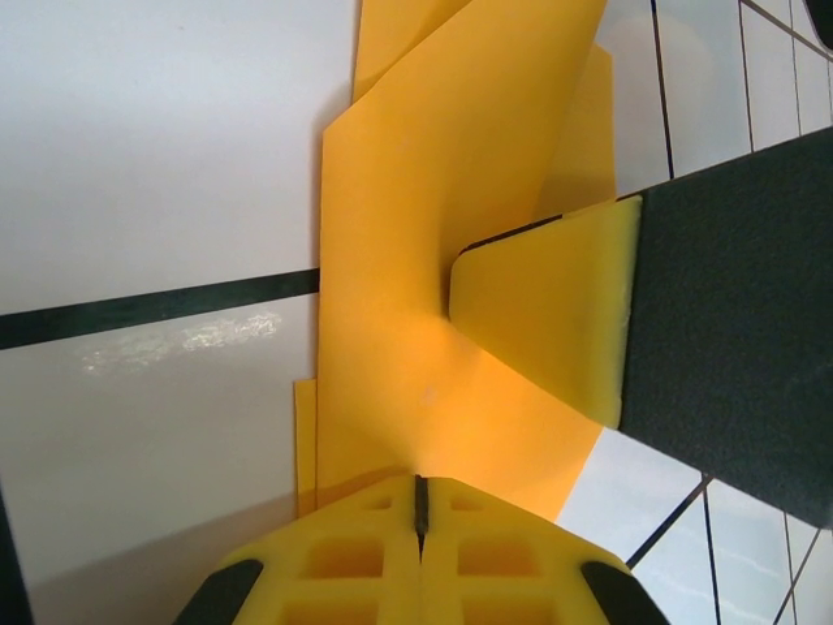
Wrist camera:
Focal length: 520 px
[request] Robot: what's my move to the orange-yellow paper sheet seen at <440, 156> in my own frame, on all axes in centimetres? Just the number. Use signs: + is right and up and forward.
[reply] +0.4, +5.5, +3.7
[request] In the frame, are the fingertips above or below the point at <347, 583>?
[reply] above
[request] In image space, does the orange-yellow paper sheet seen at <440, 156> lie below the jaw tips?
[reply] no
